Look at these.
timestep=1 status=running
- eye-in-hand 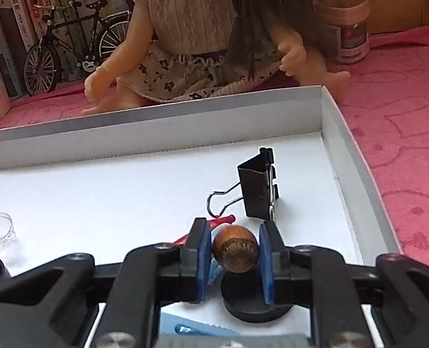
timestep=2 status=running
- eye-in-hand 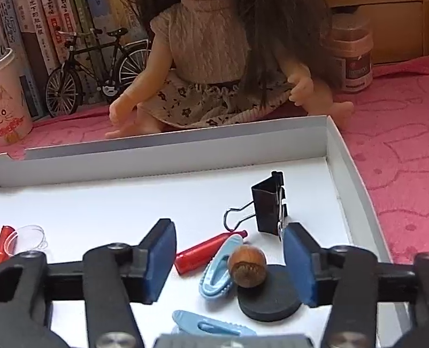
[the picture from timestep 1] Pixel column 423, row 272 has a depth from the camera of 3.1 inches.
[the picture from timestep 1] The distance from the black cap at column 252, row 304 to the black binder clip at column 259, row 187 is 2.3 inches.
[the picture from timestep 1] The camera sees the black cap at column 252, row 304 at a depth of 6.3 inches.
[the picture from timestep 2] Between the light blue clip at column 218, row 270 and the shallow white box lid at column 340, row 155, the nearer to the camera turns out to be the light blue clip.
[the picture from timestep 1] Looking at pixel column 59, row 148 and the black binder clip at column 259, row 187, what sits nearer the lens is the black binder clip at column 259, row 187.
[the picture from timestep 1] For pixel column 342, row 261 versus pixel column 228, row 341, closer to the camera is pixel column 228, row 341.
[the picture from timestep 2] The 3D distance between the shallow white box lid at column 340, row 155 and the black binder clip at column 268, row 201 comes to 2.5 inches.
